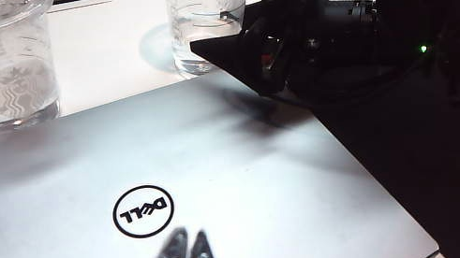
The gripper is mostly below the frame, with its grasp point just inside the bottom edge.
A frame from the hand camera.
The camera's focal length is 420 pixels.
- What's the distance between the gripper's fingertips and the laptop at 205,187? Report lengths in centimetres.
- 21.4 centimetres
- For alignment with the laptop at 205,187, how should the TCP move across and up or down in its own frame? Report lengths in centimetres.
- left by 1.1 centimetres / down by 13.8 centimetres
